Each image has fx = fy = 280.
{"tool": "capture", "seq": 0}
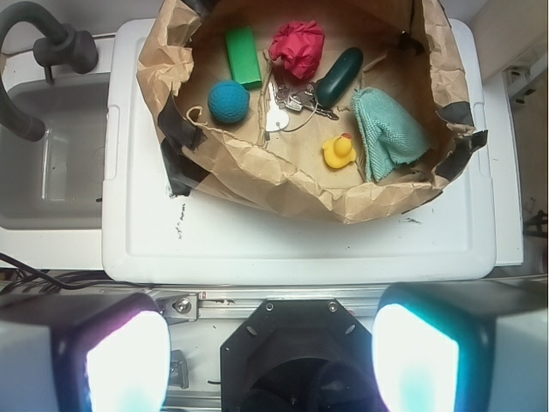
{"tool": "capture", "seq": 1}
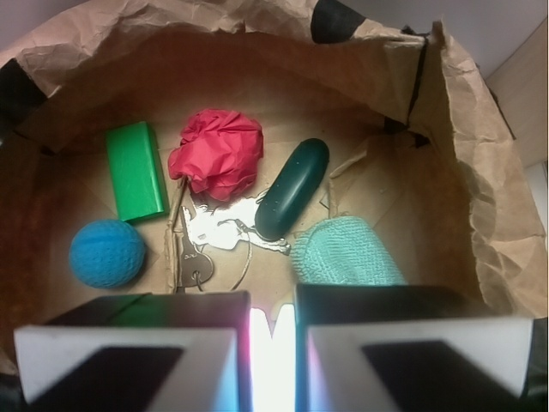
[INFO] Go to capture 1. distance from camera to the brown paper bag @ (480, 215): 0.09 metres
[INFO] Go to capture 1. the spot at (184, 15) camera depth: 0.12 metres
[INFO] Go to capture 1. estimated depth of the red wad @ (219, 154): 0.16 metres
